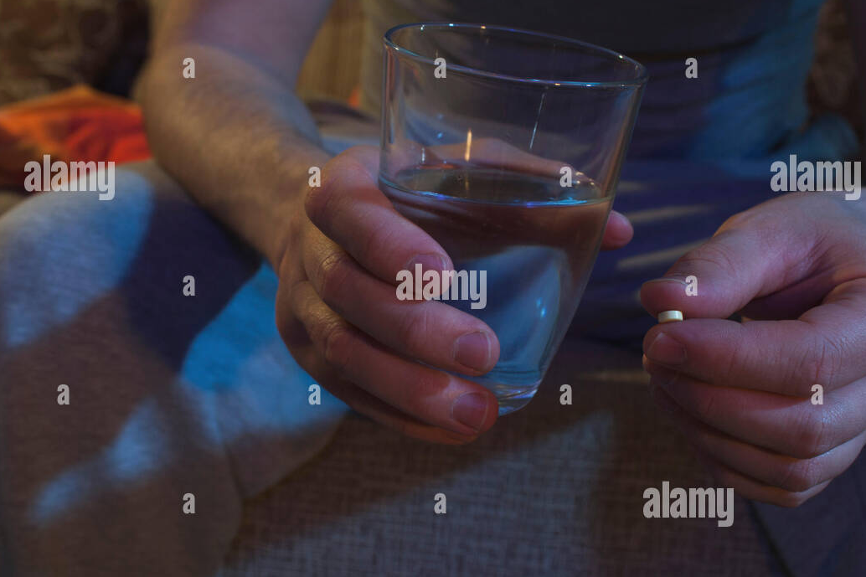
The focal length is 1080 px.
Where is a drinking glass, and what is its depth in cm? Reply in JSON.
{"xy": [506, 172], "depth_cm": 34.7}
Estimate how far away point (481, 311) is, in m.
0.35
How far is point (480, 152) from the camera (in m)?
0.35
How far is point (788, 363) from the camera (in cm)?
35.8
